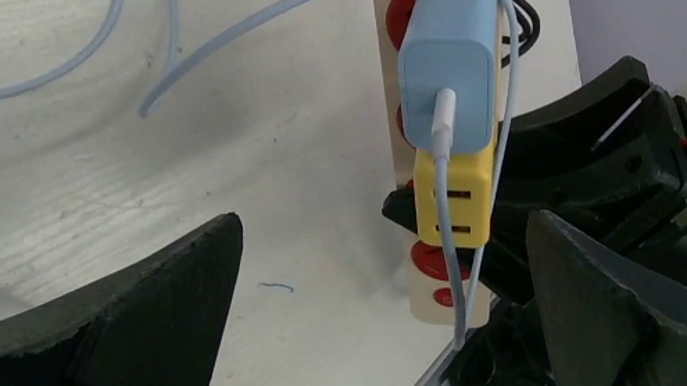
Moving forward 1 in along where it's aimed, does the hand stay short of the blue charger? yes
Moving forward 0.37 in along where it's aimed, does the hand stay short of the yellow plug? yes
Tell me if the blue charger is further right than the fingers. yes
